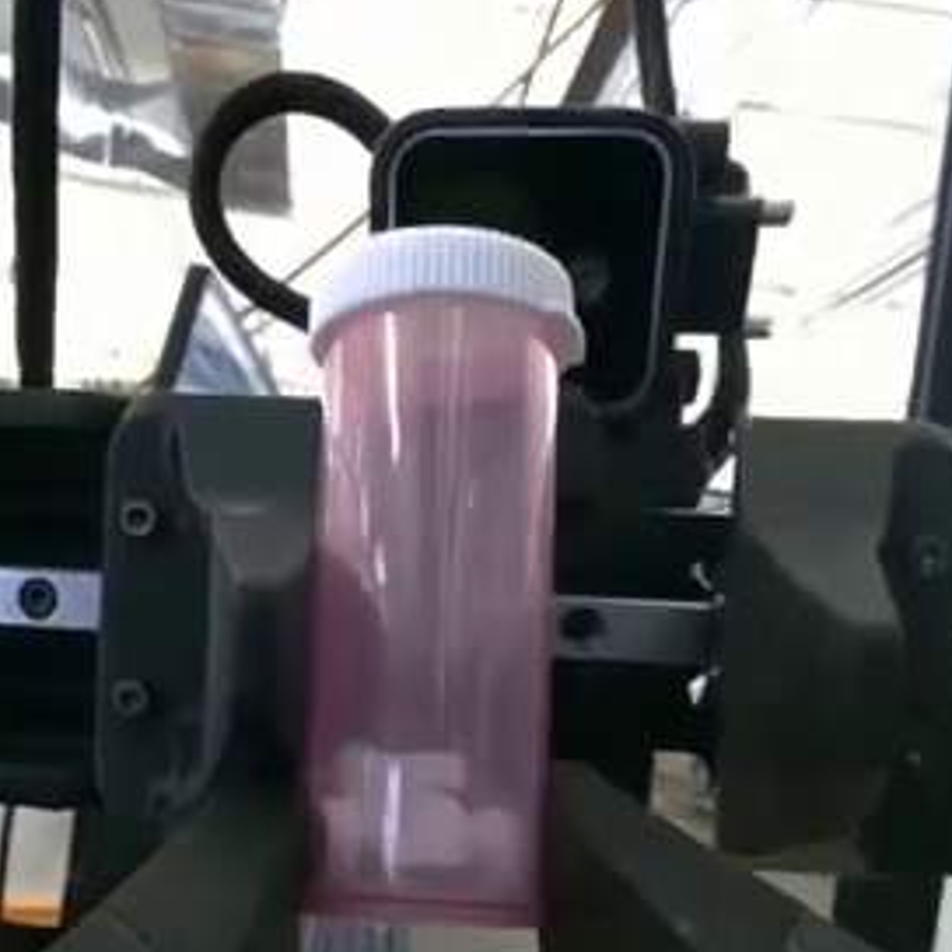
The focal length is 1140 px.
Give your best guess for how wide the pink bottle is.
I'd estimate 2.1cm.
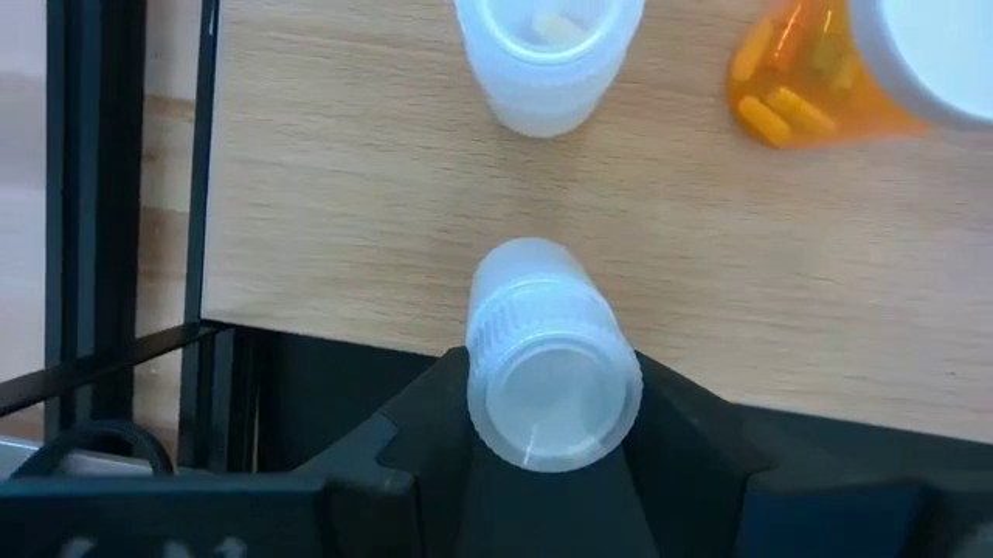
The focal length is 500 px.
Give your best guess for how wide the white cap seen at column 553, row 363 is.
I'd estimate 2.9cm.
